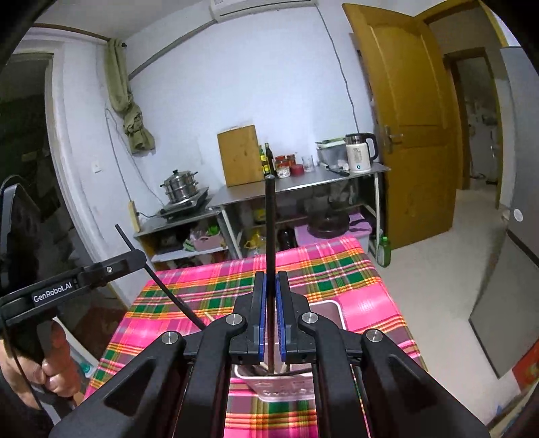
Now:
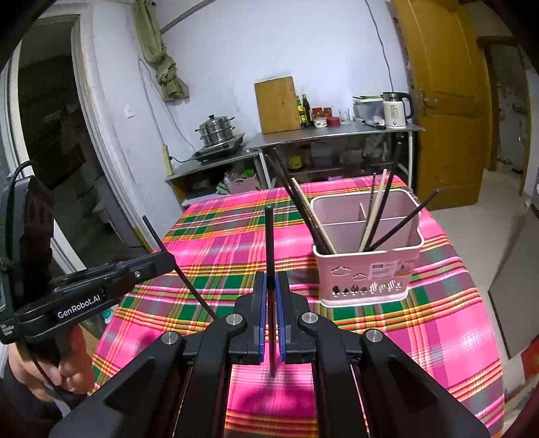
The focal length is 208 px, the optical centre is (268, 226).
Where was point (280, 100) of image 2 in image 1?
[243, 151]
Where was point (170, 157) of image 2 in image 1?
[137, 213]
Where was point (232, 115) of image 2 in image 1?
[196, 170]
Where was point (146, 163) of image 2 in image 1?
[114, 220]
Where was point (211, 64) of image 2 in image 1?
[175, 114]
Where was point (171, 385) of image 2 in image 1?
on the gripper
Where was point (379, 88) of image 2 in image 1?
[343, 127]
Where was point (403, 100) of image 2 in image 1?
[366, 141]
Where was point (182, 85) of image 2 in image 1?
[148, 136]
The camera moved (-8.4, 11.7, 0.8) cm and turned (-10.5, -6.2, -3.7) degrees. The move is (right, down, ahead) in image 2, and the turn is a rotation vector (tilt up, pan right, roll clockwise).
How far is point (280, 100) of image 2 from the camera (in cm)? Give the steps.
Match in image 1: (243, 151)
Lens distortion: too large to triangulate
Estimated depth ~ 138.7 cm
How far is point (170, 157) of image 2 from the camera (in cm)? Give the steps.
Match in image 1: (137, 213)
Lens distortion: too large to triangulate
Estimated depth ~ 141.9 cm
